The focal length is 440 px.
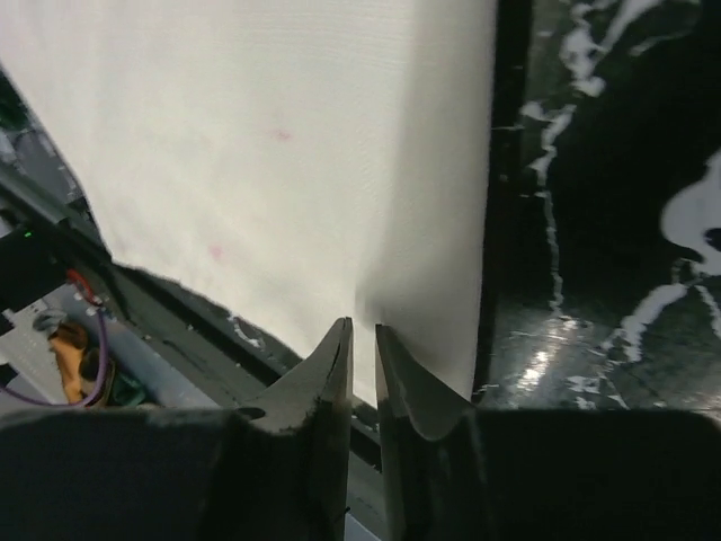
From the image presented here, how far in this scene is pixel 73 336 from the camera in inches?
26.20

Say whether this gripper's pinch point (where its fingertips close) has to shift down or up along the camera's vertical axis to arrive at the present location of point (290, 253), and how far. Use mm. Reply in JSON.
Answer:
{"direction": "up", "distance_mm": 28}

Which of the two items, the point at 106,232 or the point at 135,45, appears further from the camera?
the point at 106,232

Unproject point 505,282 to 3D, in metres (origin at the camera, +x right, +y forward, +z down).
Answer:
(0.036, 0.114, 0.002)

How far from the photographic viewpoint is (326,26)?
0.099m

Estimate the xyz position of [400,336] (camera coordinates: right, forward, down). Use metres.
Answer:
(0.012, 0.149, 0.021)

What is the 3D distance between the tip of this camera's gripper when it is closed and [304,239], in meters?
0.037

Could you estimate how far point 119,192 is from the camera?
0.238 m

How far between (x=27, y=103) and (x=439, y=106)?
10.46 inches

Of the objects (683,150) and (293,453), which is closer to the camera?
(293,453)

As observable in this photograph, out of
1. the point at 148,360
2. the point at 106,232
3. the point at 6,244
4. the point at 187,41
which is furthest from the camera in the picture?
the point at 148,360

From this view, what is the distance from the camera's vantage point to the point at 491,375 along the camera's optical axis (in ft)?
0.464

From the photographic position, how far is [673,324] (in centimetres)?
9.3

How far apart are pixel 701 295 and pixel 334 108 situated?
91 millimetres

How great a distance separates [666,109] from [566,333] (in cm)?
5.8

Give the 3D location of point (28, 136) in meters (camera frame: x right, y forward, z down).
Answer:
(-0.222, 0.288, -0.091)

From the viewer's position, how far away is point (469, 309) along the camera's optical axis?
0.416 ft

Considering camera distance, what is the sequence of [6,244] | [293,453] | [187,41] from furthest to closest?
[6,244] > [187,41] > [293,453]

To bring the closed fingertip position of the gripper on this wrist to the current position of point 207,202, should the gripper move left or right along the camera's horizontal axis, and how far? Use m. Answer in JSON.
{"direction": "left", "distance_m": 0.064}

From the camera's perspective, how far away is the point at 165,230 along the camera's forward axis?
0.761ft

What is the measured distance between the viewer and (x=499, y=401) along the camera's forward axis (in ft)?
0.484

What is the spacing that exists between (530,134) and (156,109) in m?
0.142

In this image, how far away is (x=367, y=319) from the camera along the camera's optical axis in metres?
0.154

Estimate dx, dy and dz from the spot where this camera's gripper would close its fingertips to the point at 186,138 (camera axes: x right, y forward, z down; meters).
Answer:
(-0.066, 0.016, -0.071)

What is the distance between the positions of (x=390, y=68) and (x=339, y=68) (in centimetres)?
1.5

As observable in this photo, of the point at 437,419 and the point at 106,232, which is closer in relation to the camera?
the point at 437,419
